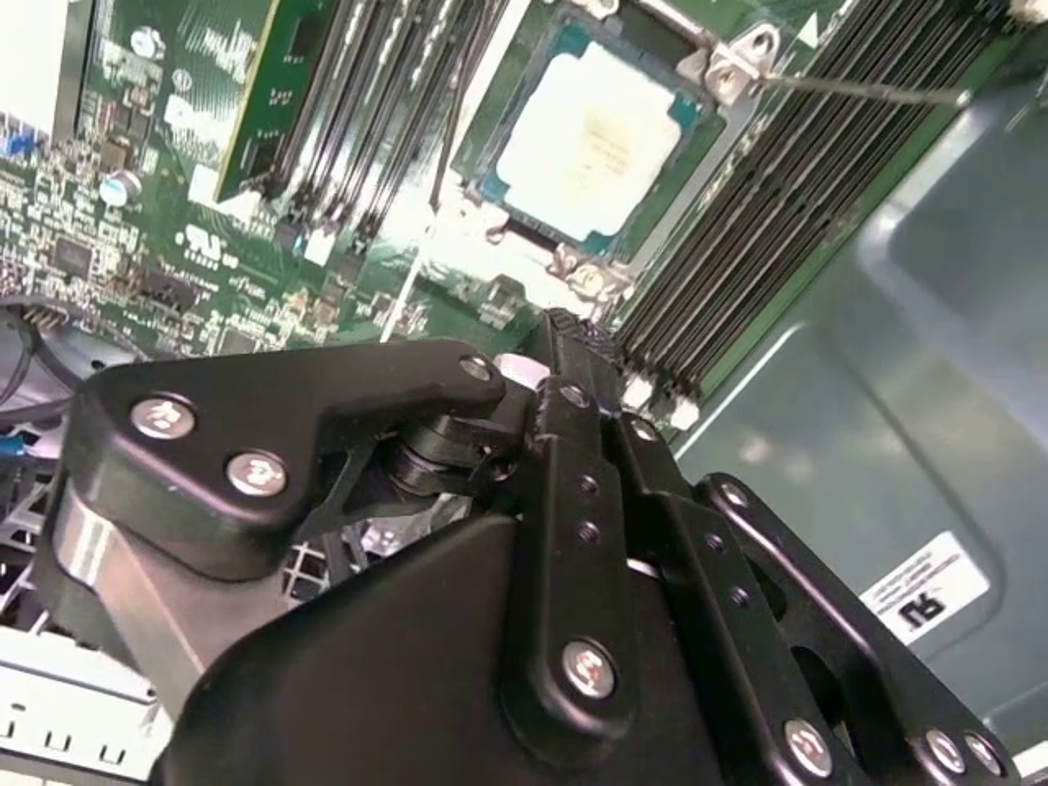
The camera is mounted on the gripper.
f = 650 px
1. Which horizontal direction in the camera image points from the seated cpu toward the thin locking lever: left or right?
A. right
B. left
A
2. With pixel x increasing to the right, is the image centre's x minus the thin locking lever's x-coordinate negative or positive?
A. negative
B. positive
A
